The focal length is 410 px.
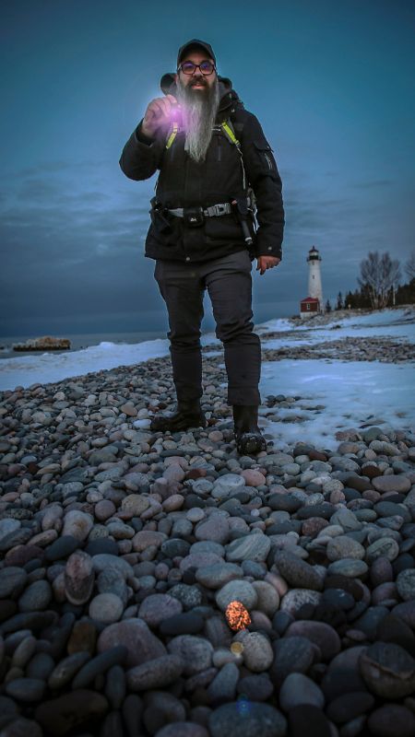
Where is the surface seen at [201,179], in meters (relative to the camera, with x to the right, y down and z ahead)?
(-0.04, -1.29, 2.82)

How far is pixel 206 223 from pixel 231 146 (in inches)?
22.0

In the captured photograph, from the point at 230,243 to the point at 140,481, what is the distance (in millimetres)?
1680

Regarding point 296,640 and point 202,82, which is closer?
point 296,640

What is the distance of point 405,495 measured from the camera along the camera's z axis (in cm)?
196

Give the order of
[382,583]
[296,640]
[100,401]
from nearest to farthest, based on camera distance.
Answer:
[296,640]
[382,583]
[100,401]

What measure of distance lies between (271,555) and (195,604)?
1.14ft

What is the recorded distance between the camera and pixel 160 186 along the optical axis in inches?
117

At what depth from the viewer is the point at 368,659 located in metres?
0.96

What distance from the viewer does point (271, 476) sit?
7.45 ft

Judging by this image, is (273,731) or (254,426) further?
(254,426)

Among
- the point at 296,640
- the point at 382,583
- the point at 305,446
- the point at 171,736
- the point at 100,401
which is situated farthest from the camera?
the point at 100,401

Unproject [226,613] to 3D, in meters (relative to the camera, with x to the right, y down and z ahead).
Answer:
(0.05, 0.71, 1.20)

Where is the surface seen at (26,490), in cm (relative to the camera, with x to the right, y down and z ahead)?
(-98, 66, 224)

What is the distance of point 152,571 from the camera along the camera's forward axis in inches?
56.2

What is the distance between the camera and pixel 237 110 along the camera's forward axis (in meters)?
2.89

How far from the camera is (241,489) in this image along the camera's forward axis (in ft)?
6.84

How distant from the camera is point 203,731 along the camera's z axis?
2.78 ft

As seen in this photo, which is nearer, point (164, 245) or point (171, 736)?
point (171, 736)

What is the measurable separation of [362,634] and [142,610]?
0.61m

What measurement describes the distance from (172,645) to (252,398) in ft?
6.00

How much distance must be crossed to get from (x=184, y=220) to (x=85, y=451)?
171 cm

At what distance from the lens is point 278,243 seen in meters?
2.94
